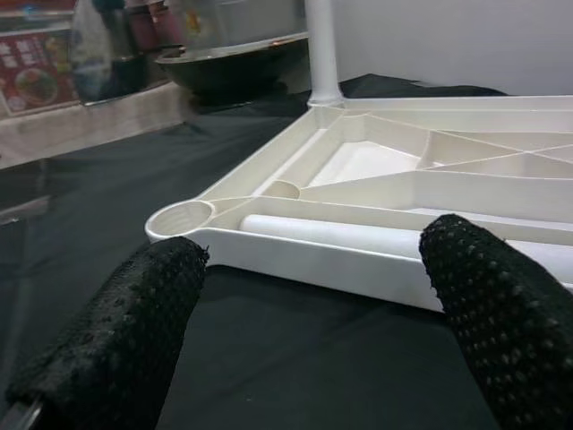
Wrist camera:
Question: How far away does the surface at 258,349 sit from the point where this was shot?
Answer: 18.5 centimeters

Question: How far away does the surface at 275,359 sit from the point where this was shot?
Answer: 17.9 centimeters

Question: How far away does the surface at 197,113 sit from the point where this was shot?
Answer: 85.7 centimeters

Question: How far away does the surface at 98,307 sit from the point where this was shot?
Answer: 6.2 centimeters

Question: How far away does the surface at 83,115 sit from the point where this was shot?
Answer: 91.6 centimeters

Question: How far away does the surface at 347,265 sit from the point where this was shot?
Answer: 19.2 centimeters

